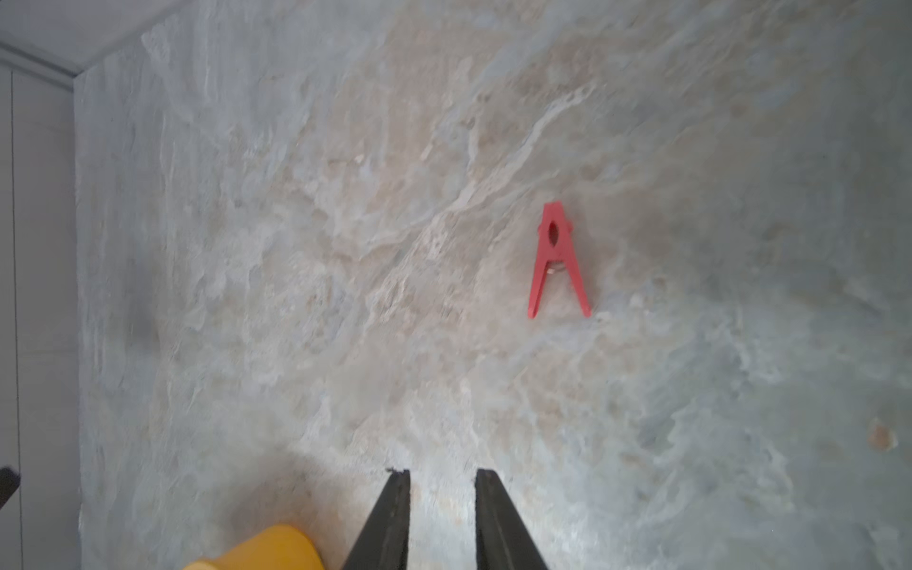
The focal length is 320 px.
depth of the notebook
I don't see any notebook in this image.
